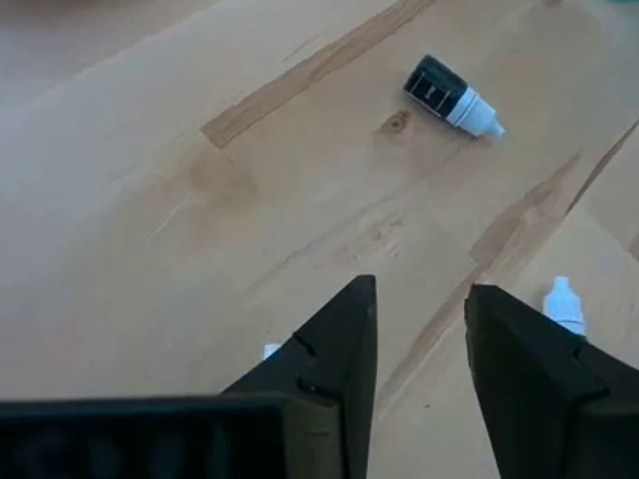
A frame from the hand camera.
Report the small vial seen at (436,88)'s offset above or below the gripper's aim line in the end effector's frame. up: 3.4 cm
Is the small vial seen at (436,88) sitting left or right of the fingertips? right
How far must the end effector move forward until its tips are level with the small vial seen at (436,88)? 12.2 cm
